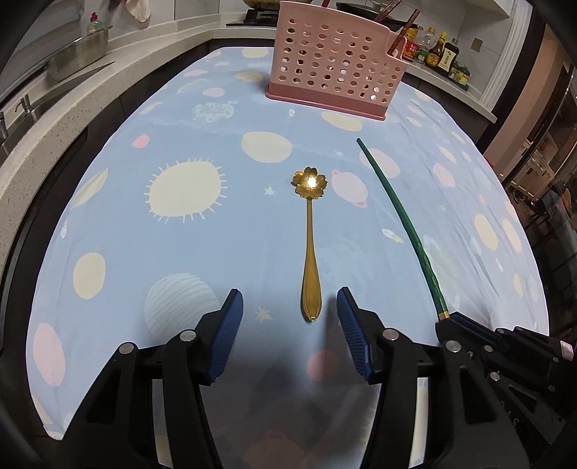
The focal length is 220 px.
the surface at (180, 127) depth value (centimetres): 19.7
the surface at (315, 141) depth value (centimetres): 21.5
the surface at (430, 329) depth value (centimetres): 12.6
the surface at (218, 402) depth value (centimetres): 8.8
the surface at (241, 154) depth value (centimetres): 18.7
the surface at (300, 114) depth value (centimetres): 24.3
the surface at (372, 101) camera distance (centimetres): 26.3
